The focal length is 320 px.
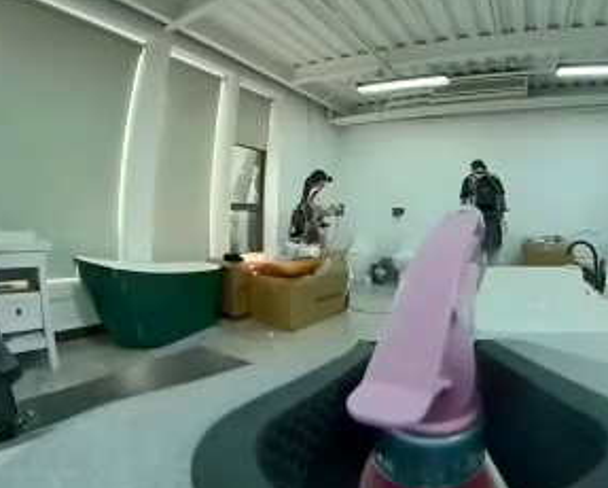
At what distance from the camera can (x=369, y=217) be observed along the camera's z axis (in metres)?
5.083

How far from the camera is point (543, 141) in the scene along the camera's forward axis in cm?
341.3

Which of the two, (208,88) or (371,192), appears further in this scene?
(371,192)

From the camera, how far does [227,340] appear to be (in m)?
2.758

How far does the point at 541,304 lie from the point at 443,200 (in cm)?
325.5

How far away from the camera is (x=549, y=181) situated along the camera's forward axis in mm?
3431

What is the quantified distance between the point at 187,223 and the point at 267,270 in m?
1.156

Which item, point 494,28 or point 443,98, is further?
point 443,98

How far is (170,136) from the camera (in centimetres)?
336.5

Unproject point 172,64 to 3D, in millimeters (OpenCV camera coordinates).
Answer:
(-1500, -1791, 3201)

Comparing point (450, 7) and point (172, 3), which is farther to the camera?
point (172, 3)

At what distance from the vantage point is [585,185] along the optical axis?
3.135m

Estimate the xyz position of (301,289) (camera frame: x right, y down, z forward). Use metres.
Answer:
(-0.025, 0.401, 2.942)

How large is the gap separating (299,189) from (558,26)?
4.004 metres

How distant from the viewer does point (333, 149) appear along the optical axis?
17.583ft

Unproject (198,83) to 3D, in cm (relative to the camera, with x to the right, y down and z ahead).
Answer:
(-128.7, -172.7, 349.8)

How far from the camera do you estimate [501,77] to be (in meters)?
3.096

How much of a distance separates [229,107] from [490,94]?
3323 millimetres

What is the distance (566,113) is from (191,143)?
489.6cm

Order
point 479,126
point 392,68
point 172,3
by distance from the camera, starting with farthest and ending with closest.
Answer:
point 479,126, point 392,68, point 172,3

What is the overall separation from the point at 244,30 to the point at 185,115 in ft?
3.665

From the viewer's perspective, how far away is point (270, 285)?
3072 millimetres

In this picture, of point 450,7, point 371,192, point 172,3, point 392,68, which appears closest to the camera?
point 450,7
